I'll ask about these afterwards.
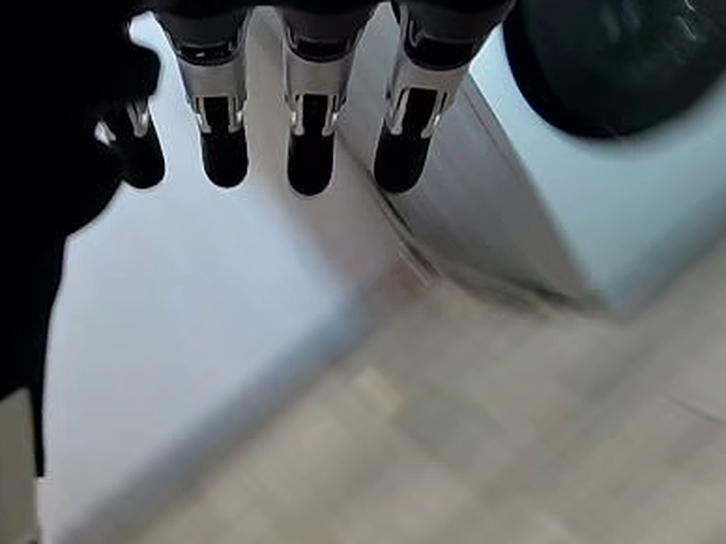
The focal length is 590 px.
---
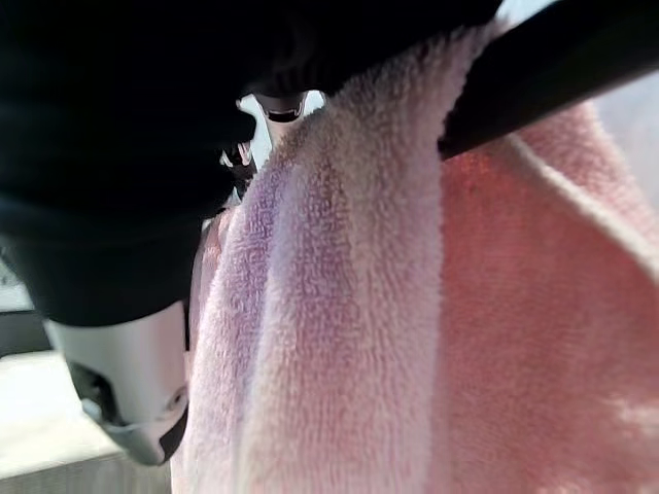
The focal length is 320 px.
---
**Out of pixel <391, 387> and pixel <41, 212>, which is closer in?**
pixel <41, 212>

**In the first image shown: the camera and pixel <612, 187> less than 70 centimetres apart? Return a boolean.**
false

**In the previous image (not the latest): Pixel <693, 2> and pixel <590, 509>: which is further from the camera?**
pixel <693, 2>

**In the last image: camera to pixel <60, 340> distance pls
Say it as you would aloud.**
eight centimetres

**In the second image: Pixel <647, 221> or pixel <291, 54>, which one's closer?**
pixel <291, 54>

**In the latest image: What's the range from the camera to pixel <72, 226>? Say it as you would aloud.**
six centimetres

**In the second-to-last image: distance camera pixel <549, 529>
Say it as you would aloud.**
seventy-seven centimetres

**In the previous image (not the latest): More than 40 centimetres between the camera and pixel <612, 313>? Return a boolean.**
true

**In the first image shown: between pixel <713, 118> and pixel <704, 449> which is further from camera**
pixel <713, 118>

